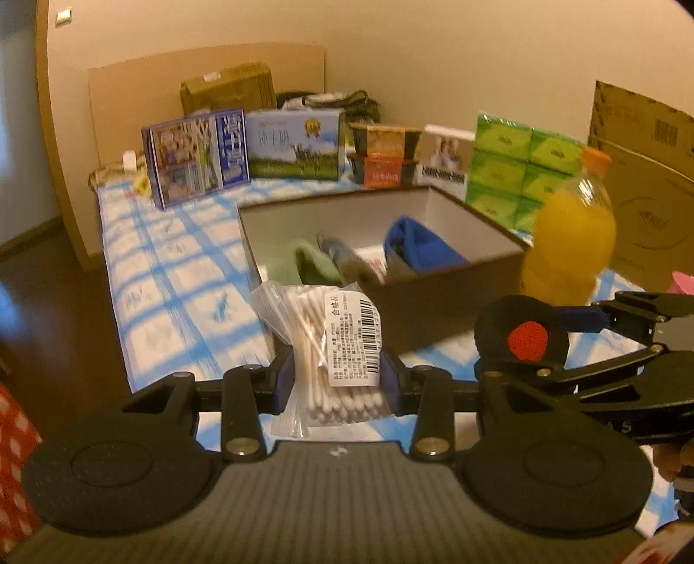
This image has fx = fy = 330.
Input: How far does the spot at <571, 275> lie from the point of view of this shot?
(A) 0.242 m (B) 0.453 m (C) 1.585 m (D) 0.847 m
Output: (A) 0.242 m
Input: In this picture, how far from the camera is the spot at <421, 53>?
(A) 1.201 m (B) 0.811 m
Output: (A) 1.201 m
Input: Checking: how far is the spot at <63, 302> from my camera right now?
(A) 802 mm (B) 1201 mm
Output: (B) 1201 mm
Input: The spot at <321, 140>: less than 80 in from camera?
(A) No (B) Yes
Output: (B) Yes
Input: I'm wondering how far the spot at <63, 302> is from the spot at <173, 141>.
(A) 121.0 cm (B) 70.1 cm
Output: (A) 121.0 cm
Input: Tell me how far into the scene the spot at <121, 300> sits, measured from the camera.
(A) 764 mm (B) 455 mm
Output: (B) 455 mm
